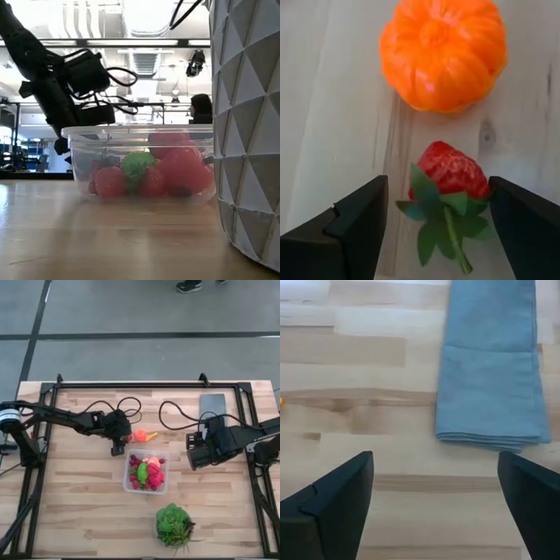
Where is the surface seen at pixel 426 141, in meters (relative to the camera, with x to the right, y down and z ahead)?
(0.003, 0.001, 0.122)

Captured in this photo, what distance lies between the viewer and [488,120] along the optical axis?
0.400 feet

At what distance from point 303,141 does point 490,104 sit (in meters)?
0.096

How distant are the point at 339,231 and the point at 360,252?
14 mm

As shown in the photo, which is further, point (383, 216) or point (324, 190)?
point (324, 190)

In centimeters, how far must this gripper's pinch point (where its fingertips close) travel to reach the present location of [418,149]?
2.2

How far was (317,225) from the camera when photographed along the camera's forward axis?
0.062 metres

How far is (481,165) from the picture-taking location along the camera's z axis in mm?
118

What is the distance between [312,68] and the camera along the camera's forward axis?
13.6 centimetres

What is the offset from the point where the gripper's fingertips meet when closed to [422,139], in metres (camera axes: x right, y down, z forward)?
(-0.007, -0.020, 0.013)

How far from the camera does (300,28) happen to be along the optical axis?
142mm

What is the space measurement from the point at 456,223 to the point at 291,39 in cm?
13.2

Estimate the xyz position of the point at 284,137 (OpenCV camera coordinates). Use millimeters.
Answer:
(-70, -1, 129)

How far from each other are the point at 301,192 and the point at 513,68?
122 mm

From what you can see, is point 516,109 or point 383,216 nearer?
point 383,216

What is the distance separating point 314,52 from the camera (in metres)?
0.138

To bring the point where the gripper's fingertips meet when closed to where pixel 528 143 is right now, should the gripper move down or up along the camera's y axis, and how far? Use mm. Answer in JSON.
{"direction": "up", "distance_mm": 19}

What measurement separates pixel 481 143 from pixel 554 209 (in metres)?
0.050

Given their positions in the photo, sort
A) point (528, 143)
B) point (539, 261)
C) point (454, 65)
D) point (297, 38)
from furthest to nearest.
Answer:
point (297, 38), point (528, 143), point (454, 65), point (539, 261)

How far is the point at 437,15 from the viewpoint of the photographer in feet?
0.313

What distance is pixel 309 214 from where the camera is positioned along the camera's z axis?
120mm

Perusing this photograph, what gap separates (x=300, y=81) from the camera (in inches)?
5.31

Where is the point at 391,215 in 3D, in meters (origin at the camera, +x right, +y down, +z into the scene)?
(-0.014, 0.035, 0.116)

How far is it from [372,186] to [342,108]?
55 millimetres

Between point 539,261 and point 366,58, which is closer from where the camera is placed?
point 539,261

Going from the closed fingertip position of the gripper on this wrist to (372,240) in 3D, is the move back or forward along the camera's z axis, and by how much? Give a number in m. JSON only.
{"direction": "back", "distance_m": 0.028}

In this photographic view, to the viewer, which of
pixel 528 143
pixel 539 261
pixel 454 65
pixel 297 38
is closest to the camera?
pixel 539 261
